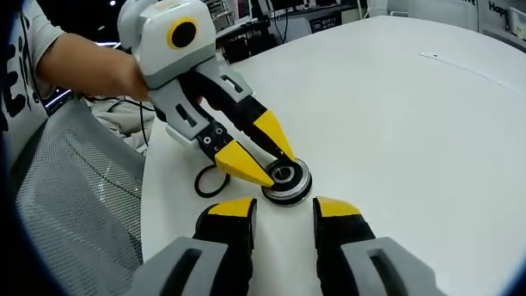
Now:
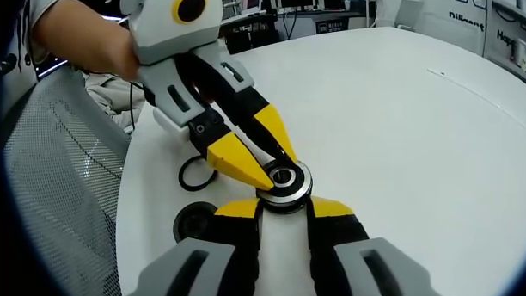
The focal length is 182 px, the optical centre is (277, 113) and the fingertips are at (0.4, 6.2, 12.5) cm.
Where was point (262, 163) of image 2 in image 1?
[264, 164]
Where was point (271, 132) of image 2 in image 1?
[269, 136]
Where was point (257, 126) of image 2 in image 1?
[257, 131]
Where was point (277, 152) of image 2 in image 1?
[277, 153]
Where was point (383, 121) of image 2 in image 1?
[379, 112]
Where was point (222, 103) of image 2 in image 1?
[227, 113]
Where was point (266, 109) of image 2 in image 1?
[265, 115]
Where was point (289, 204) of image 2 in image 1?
[290, 197]
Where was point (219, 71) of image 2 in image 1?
[220, 85]
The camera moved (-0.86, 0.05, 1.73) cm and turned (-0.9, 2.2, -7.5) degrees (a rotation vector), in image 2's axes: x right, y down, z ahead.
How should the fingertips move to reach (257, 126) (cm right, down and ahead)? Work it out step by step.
Match in image 1: (257, 131)
Lens distortion: small
With the camera's turn undone = (257, 131) rotated by (0.9, -2.2, 7.5) degrees = (248, 125)
Disparity in x = 248 - 257 = -9 px, too small to triangulate
Depth ≈ 13.5 cm
Right of the camera = (x - centre x) × depth / focal length = (257 - 277) × 13.5 / 182 = -1.5 cm
Down from the camera = (y - centre y) × depth / focal length = (126 - 113) × 13.5 / 182 = 1.0 cm
Offset = (right, down, depth) - fingertips = (-1.5, 1.0, 13.5) - (0.4, 6.2, 12.5) = (-1.9, -5.2, 1.0) cm
Between the fingers? no
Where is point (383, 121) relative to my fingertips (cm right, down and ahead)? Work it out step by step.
Match in image 1: (379, 112)
Lens distortion: too large to triangulate
Depth ≈ 18.8 cm
Right of the camera ≈ 12.4 cm
Down from the camera ≈ 1.0 cm
Offset = (right, down, depth) - fingertips = (12.4, 1.0, 18.8) - (0.4, 6.2, 12.5) = (12.0, -5.2, 6.3) cm
Between the fingers? no
